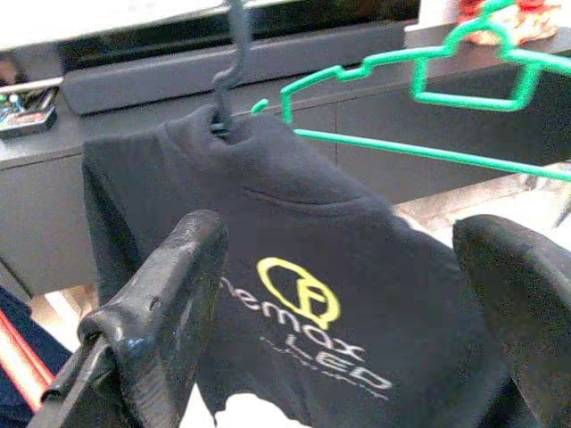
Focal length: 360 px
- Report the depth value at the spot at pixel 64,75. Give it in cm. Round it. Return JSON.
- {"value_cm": 72}
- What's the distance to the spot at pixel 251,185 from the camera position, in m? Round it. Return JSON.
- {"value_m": 0.21}
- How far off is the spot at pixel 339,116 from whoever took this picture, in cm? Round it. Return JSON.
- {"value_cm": 69}
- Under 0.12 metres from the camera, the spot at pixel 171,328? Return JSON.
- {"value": true}
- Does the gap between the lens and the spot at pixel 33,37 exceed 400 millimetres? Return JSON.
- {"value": true}
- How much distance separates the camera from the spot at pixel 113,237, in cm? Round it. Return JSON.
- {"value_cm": 33}
